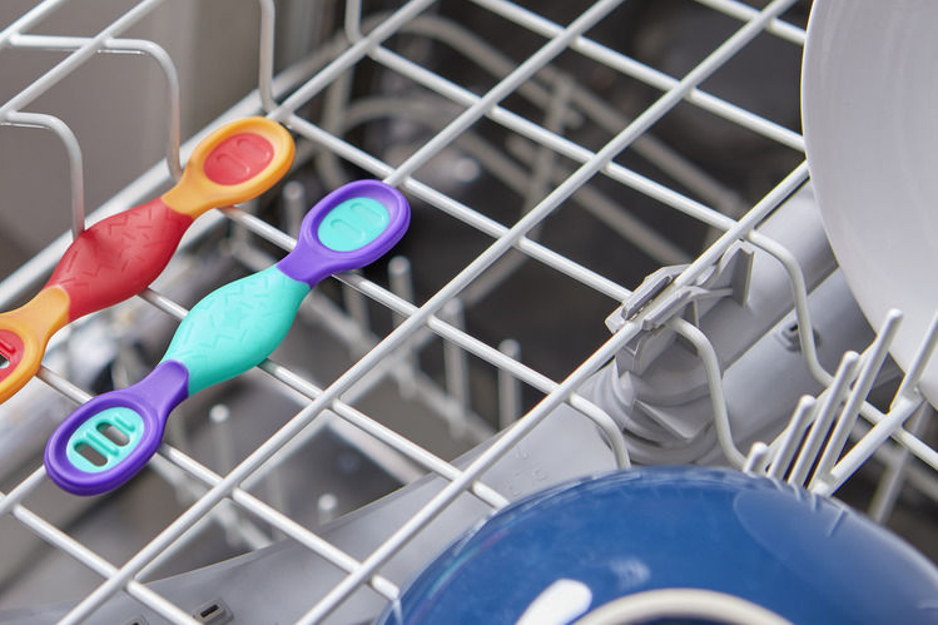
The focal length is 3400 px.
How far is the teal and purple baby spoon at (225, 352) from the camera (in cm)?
86.2
